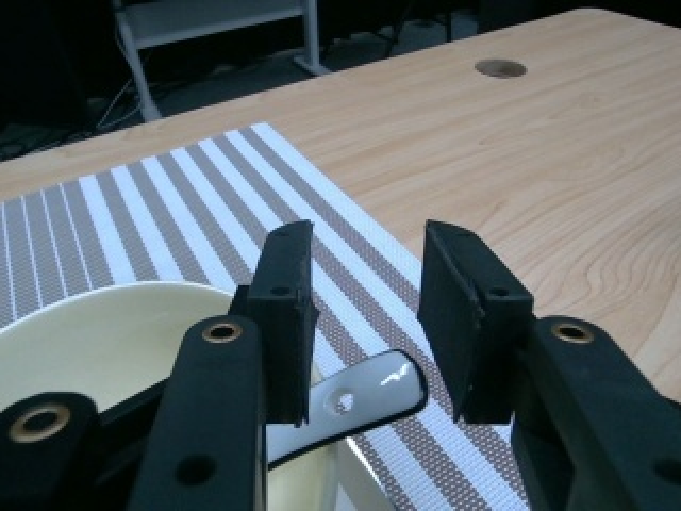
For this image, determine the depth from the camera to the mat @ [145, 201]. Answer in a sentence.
The mat @ [145, 201] sits about 31.0 cm away.

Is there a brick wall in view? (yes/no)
no

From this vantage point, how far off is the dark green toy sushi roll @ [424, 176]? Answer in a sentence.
No dark green toy sushi roll in view, so I can't say.

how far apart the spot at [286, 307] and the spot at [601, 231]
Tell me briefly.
Straight line: 25.7 cm.

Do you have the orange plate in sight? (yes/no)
no

